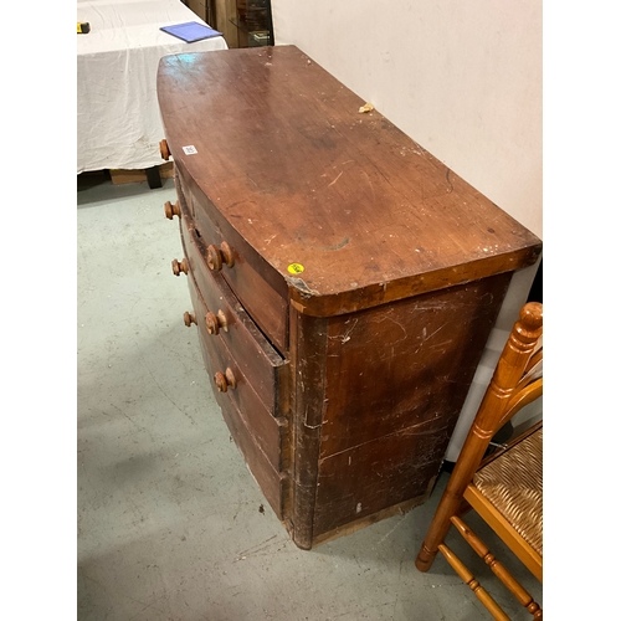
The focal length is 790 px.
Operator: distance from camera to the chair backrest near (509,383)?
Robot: 1.71 m
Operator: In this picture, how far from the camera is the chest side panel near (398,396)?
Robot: 1.86 m
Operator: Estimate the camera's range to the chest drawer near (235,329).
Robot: 1.90 m
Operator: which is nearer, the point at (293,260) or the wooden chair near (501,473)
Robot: The point at (293,260)
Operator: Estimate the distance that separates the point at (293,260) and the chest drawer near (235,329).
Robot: 0.37 m
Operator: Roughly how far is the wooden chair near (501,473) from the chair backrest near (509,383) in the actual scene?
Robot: 0.31 m
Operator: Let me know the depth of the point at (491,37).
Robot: 1.67 m
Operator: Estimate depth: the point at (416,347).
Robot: 1.77 m
